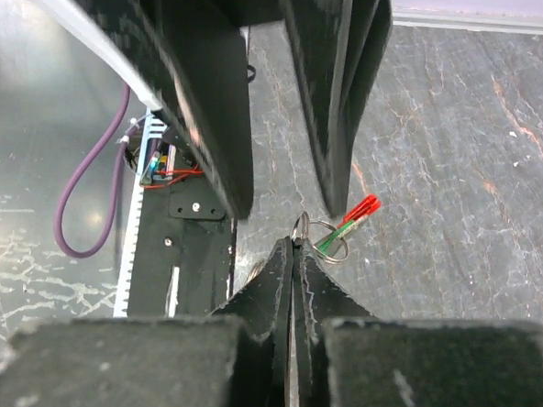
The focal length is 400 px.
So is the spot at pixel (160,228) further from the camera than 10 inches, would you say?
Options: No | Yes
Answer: Yes
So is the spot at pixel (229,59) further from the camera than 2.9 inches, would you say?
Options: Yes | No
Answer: Yes
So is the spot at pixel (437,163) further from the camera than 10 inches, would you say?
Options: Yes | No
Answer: Yes
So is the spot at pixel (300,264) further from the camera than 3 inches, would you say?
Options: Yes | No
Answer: Yes
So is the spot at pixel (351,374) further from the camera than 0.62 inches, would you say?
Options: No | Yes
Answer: Yes
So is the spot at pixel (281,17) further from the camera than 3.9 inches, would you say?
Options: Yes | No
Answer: Yes
